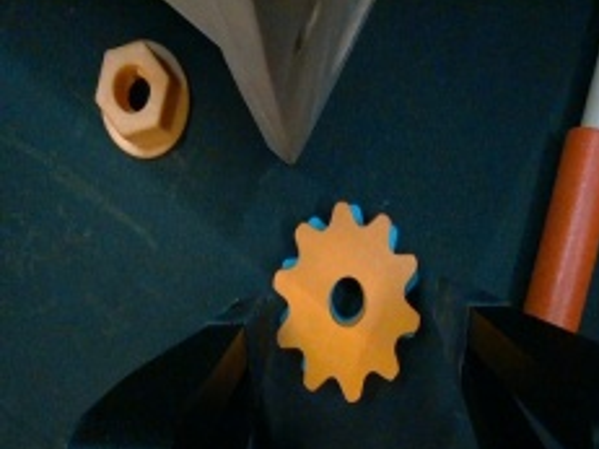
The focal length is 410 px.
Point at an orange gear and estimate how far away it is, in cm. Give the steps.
Position in the image: (335, 343)
Edge pixels: (279, 272), (414, 332)
Apparent size = √((414 − 279)² + (332 − 272)²) = 148 px
Physical size ≈ 4.9 cm
Depth = focal length × physical size / apparent size = 410 × 4.9 / 148 = 13.6 cm
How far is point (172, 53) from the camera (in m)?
0.15
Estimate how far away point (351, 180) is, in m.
0.16
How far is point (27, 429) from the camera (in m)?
0.15
